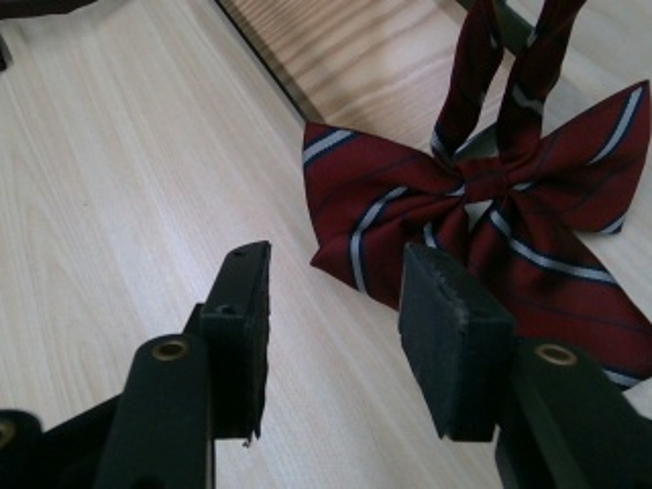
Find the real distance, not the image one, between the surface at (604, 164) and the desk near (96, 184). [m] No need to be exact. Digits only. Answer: 0.25
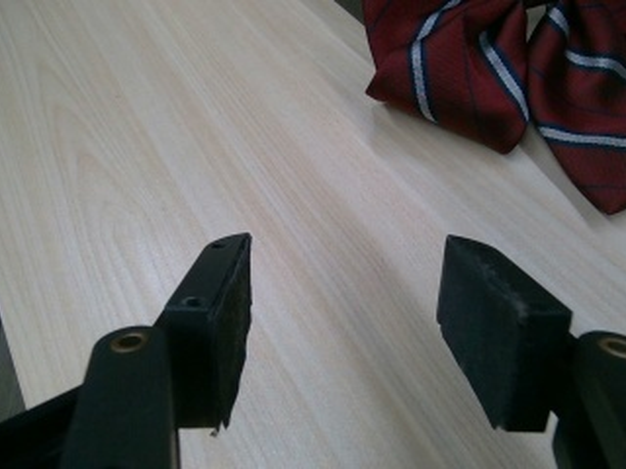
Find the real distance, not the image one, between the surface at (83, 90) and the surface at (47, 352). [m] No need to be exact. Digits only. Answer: 0.15
